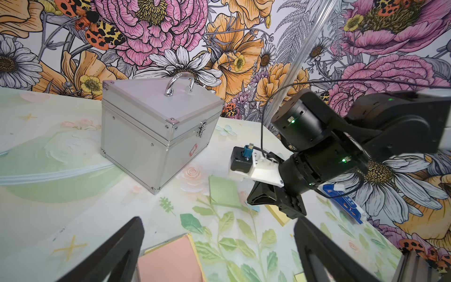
Prompt: Which direction, left or right, aligns the end effector with the silver case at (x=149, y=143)?
Response: left

Prompt: How far is it from the fingertips to the green square?
Response: 307 mm

Prompt: how far forward along the gripper's axis is the silver case relative to the finger tips
Response: 183 mm

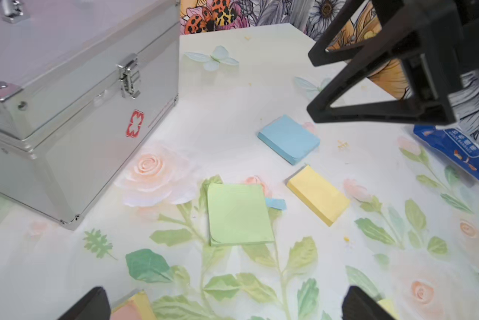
Prompt: Which direction, left or right, aligns the end effector with the green square at (x=240, y=223)?
Response: right

Prompt: How far is it from the fingertips to the silver case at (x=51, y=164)?
Response: 192 mm

Prompt: how far forward along the gripper's axis is the green square at (x=240, y=223) relative to the finger tips
Response: 182 mm

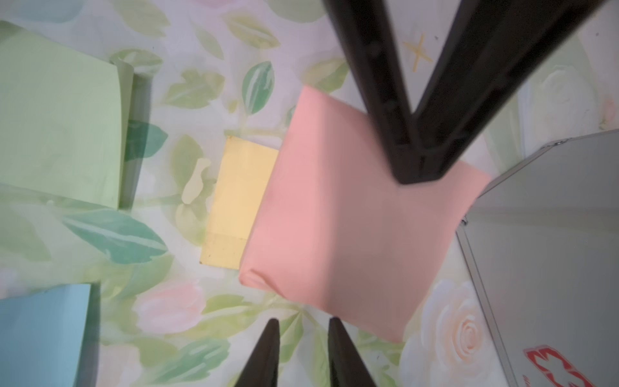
Prompt: Which direction, left or right, aligns the end effector with the salmon-pink page?
Response: right

Prompt: how far forward along the gripper's axis is the salmon-pink page relative to the finger tips
Response: 11 mm

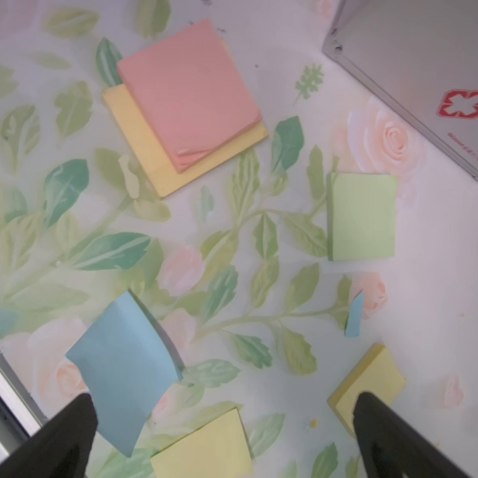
Prompt: Which direction, left or right, aligns the end effector with the blue page at (x=121, y=357)?
Response: left

Prompt: how far forward along the gripper's axis is the yellow square at (x=376, y=375) relative to the finger tips
Response: 128 mm

